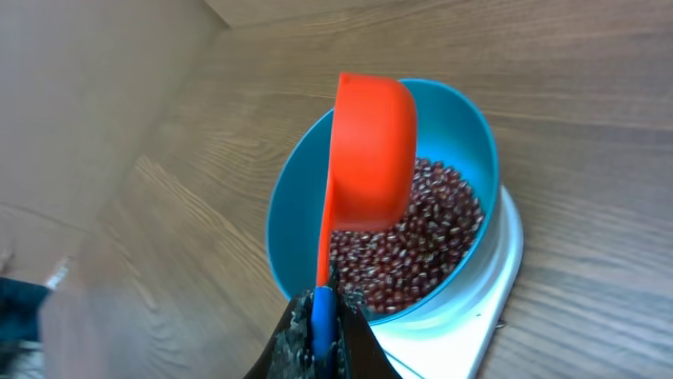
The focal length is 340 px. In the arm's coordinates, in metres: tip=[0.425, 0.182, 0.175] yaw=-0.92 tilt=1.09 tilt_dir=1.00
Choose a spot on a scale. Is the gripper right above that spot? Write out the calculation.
Scale: pixel (435, 345)
Going straight down, the gripper lands at: (479, 362)
Error right in the image ≈ -0.025 m
Error up in the image ≈ 0.012 m
Image right, in the arm's axes = (cos(yaw), sin(yaw)) = (cos(-0.92), sin(-0.92)) = (0.606, -0.796)
Image up, in the arm's axes = (-sin(yaw), cos(yaw)) = (0.796, 0.606)
Move = error right × image right + error up × image up = -0.025 × (0.606, -0.796) + 0.012 × (0.796, 0.606) = (-0.006, 0.027) m
Target = tip + move = (0.425, 0.182) + (-0.006, 0.027) = (0.419, 0.209) m
Length of the move = √((-0.006)² + 0.027²) = 0.028 m
Lined up (within 0.02 m)? 0.028 ≥ 0.02, so no
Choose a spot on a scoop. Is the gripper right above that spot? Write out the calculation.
Scoop: pixel (372, 145)
Going straight down, the gripper lands at: (479, 362)
Error right in the image ≈ 0.019 m, ignoring height (the point only appears left of the landing spot because of the viewpoint)
Error up in the image ≈ 0.047 m
Image right, in the arm's axes = (cos(yaw), sin(yaw)) = (cos(-0.92), sin(-0.92)) = (0.606, -0.796)
Image up, in the arm's axes = (-sin(yaw), cos(yaw)) = (0.796, 0.606)
Move = error right × image right + error up × image up = 0.019 × (0.606, -0.796) + 0.047 × (0.796, 0.606) = (0.049, 0.013) m
Target = tip + move = (0.425, 0.182) + (0.049, 0.013) = (0.474, 0.195) m
Length of the move = √(0.049² + 0.013²) = 0.051 m
Lined up (within 0.02 m)? 0.051 ≥ 0.02, so no
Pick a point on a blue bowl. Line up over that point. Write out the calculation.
Blue bowl: pixel (456, 141)
Going straight down, the gripper lands at: (479, 362)
Error right in the image ≈ 0.024 m, ignoring height (the point only appears left of the landing spot because of the viewpoint)
Error up in the image ≈ 0.137 m
Image right, in the arm's axes = (cos(yaw), sin(yaw)) = (cos(-0.92), sin(-0.92)) = (0.606, -0.796)
Image up, in the arm's axes = (-sin(yaw), cos(yaw)) = (0.796, 0.606)
Move = error right × image right + error up × image up = 0.024 × (0.606, -0.796) + 0.137 × (0.796, 0.606) = (0.124, 0.064) m
Target = tip + move = (0.425, 0.182) + (0.124, 0.064) = (0.549, 0.246) m
Length of the move = √(0.124² + 0.064²) = 0.140 m
Lined up before moving (within 0.02 m)? 0.140 ≥ 0.02, so no
